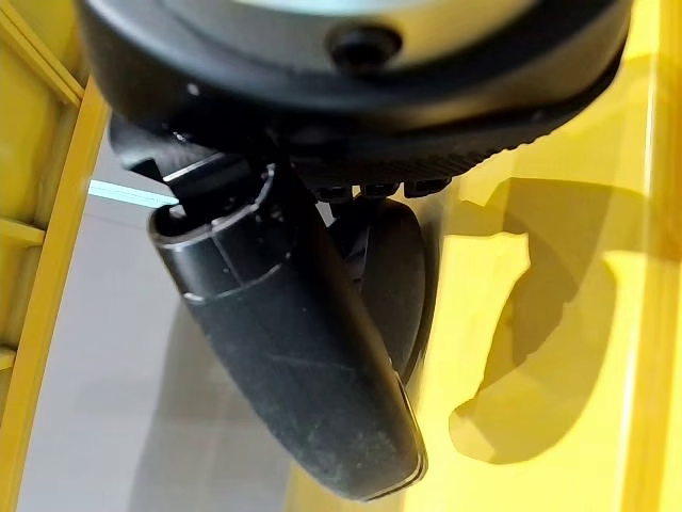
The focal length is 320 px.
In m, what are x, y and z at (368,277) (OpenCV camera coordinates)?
(0.014, 0.006, 0.164)

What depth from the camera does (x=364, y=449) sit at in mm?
77

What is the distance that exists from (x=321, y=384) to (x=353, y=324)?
0.048 feet

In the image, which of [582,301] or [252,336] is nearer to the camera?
[252,336]

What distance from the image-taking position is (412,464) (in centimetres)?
8.4

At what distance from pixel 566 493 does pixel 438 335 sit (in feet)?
0.279

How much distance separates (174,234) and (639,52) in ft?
0.480

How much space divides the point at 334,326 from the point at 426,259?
138 millimetres

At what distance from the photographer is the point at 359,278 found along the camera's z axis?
16.4 cm

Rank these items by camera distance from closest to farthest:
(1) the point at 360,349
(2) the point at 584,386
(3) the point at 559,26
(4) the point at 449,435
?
(3) the point at 559,26, (1) the point at 360,349, (2) the point at 584,386, (4) the point at 449,435

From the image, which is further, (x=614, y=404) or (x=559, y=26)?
(x=614, y=404)

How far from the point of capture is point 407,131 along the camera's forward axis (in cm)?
5.5

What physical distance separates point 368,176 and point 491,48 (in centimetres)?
3.3

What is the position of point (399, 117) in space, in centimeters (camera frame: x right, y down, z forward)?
(1.0, -2.4, 5.2)

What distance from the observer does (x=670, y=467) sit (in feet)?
0.265

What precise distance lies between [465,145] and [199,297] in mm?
58

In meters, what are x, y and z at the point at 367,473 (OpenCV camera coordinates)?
(0.007, 0.052, 0.080)

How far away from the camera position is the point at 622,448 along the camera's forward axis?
0.284 feet

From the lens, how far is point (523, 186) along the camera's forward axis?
138 millimetres

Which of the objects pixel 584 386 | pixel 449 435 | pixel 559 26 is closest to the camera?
pixel 559 26

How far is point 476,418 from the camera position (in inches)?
5.44

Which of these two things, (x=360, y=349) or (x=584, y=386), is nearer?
(x=360, y=349)

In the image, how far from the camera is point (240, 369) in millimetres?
66
